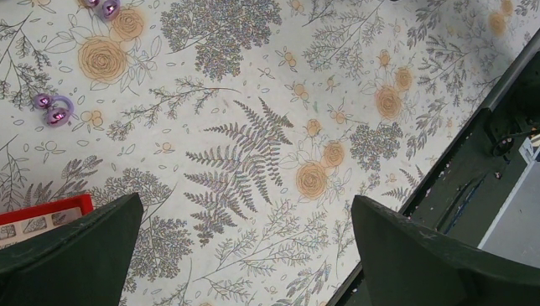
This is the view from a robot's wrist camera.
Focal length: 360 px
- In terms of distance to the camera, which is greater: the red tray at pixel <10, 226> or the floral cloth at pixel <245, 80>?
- the floral cloth
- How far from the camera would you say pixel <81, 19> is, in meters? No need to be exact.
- 0.30 meters
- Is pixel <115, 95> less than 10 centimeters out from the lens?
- no
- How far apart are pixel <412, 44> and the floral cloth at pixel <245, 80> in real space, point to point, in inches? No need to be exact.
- 10 inches
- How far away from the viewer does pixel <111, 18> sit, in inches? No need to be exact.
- 12 inches
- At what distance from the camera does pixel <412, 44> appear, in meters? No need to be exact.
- 0.48 meters
